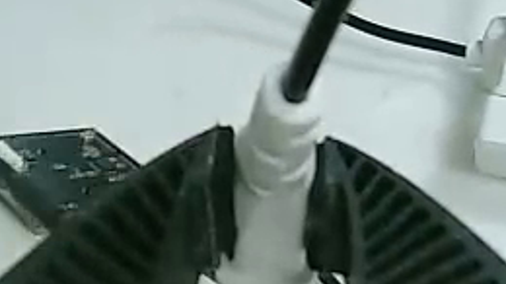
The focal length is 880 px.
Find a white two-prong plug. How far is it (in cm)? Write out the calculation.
Position in the image: (277, 121)
Endpoints: (237, 180), (313, 182)
Size in pixels = √((313 − 237)² + (182 − 180)²) = 76 px
Physical size ≈ 1.1 cm
Depth = focal length × physical size / size in pixels = 880 × 1.1 / 76 = 12.7 cm
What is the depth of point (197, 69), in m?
0.39
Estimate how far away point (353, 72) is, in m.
0.38
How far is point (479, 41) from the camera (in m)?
0.36
